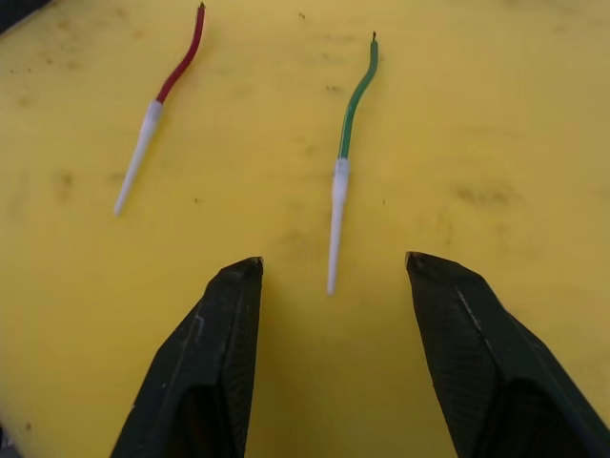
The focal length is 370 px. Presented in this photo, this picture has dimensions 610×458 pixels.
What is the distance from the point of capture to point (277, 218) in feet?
0.372

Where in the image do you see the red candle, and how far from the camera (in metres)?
(163, 95), 0.136 metres

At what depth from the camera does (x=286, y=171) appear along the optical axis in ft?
0.400

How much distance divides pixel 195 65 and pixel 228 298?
4.31 inches

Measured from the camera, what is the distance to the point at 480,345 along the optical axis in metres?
0.063

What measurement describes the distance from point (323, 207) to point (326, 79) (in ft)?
0.189

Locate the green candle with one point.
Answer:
(346, 133)

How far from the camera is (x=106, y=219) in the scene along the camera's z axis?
0.113 meters

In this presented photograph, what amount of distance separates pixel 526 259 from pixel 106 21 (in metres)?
0.187

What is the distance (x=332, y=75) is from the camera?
0.472 feet

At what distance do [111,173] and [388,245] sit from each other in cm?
9.2

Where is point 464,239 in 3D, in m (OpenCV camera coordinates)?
(0.047, 0.004, 0.112)

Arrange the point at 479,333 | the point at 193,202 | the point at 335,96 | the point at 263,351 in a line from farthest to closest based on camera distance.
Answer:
1. the point at 335,96
2. the point at 193,202
3. the point at 263,351
4. the point at 479,333

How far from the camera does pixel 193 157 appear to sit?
12.4 cm

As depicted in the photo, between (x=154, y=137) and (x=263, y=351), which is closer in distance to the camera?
(x=263, y=351)

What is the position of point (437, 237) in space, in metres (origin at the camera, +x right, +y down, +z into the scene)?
(0.039, 0.003, 0.112)

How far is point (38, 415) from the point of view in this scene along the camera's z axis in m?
0.086

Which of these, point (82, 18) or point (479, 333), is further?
point (82, 18)

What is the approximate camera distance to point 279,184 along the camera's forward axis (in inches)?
4.70
